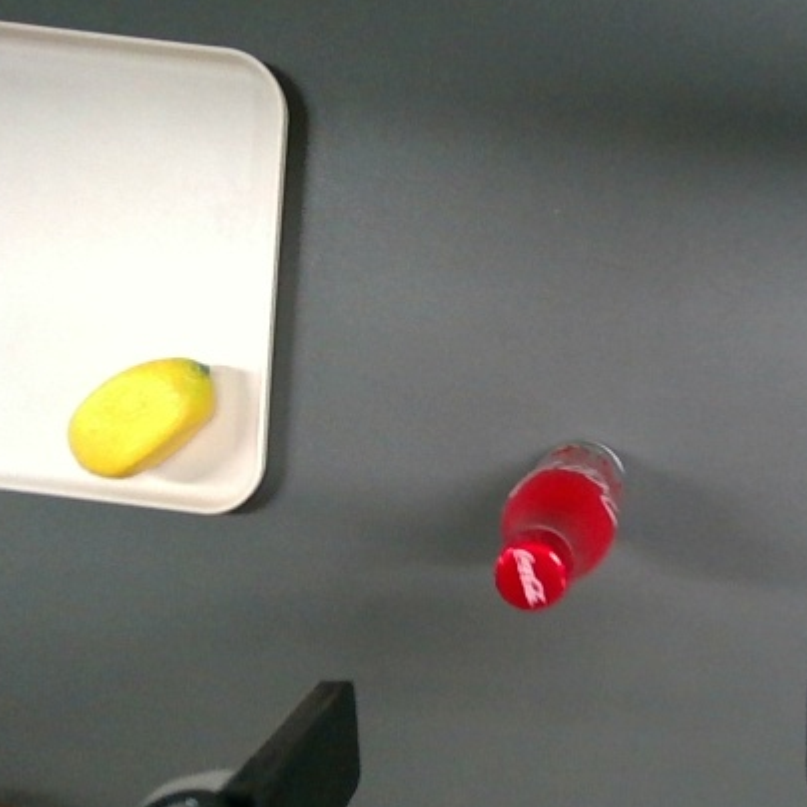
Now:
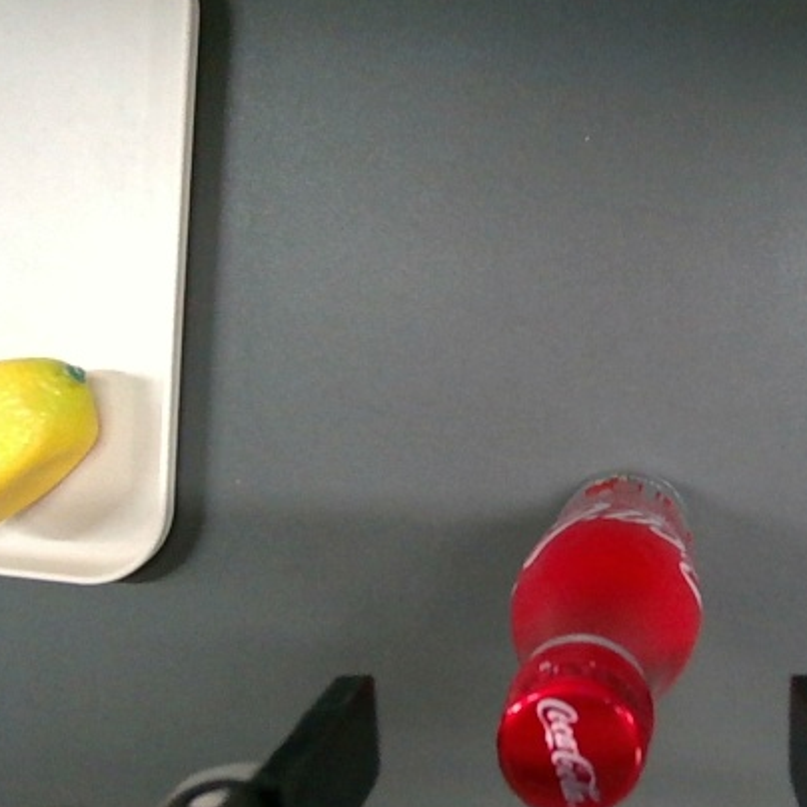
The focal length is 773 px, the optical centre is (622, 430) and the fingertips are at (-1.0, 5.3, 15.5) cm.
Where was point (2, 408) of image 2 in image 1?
[162, 392]
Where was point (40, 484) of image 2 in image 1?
[176, 444]
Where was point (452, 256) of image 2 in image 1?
[463, 290]
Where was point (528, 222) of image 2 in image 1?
[517, 267]
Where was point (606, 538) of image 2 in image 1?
[557, 482]
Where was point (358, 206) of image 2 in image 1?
[397, 254]
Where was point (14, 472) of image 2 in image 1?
[168, 435]
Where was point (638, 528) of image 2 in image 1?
[577, 475]
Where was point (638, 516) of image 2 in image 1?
[579, 468]
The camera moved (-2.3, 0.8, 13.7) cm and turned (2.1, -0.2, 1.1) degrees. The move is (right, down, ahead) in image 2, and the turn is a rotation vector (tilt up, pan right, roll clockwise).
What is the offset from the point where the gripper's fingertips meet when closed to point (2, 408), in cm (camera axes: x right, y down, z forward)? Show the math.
Match in image 1: (162, 392)
Lens distortion: small
With the camera's turn undone = (162, 392) rotated by (-2.1, 0.2, -1.1) degrees = (166, 429)
Disparity in x = 166 - 2 = 164 px
Pixels from centre = 166 - 622 = -456 px
Depth = (focal length * move right - pixels from centre * move ahead) / disparity = (773 * (-2.3) - (-456) * 13.7) / 164 = (-1777.9 - (-6247.2)) / 164 = 4469.3 / 164 = 27.3 cm
Right of the camera ~ -22.2 cm
Down from the camera ~ -0.8 cm
From the fingertips = (right, down, depth) - fingertips = (-22.2, -0.8, 27.3) - (-1.0, 5.3, 15.5) = (-21.2, -6.1, 11.8) cm
Would the fingertips close on that exact spot? no
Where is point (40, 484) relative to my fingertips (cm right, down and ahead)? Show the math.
Match in image 1: (176, 444)
Lens distortion: small
With the camera's turn undone = (176, 444) rotated by (-2.1, 0.2, -1.1) degrees = (180, 481)
Disparity in x = 180 - 40 = 140 px
Pixels from centre = 180 - 622 = -442 px
Depth = (focal length * move right - pixels from centre * move ahead) / disparity = (773 * (-2.3) - (-442) * 13.7) / 140 = (-1777.9 - (-6055.4)) / 140 = 4277.5 / 140 = 30.6 cm
Right of the camera ~ -23.4 cm
Down from the camera ~ 2.2 cm
From the fingertips = (right, down, depth) - fingertips = (-23.4, 2.2, 30.6) - (-1.0, 5.3, 15.5) = (-22.4, -3.1, 15.1) cm
Would the fingertips close on that exact spot? no
